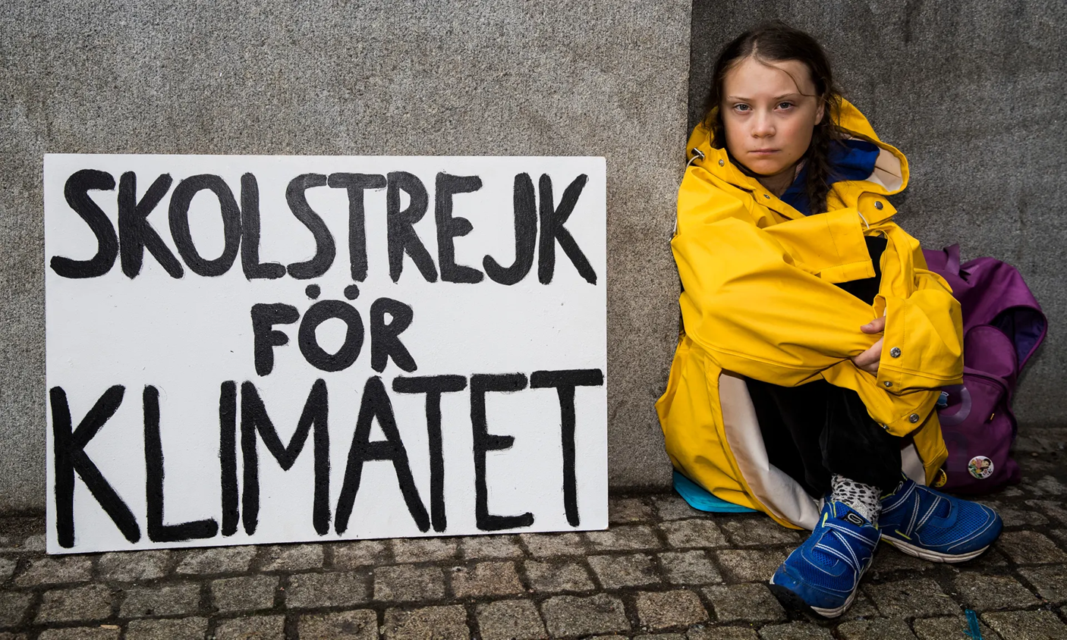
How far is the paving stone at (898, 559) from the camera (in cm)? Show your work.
Opposite edges: (871, 575), (934, 564)
Actual span ≈ 19.3 cm
Span in the image = √((934 − 871)² + (575 − 564)²) = 64 px
Focal length ≈ 860 px
Depth = focal length × actual span / span in the image = 860 × 19.3 / 64 = 259.3 cm
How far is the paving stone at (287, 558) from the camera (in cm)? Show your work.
Opposite edges: (264, 560), (323, 557)
Actual span ≈ 17.2 cm
Span in the image = √((323 − 264)² + (560 − 557)²) = 59 px
Depth = focal length × actual span / span in the image = 860 × 17.2 / 59 = 250.7 cm
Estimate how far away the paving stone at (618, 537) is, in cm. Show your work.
Opposite edges: (590, 539), (656, 536)
Actual span ≈ 20.8 cm
Span in the image = √((656 − 590)² + (539 − 536)²) = 66 px
Depth = focal length × actual span / span in the image = 860 × 20.8 / 66 = 271.0 cm
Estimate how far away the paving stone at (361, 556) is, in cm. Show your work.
Opposite edges: (332, 557), (385, 551)
Actual span ≈ 15.6 cm
Span in the image = √((385 − 332)² + (557 − 551)²) = 53 px
Depth = focal length × actual span / span in the image = 860 × 15.6 / 53 = 253.1 cm
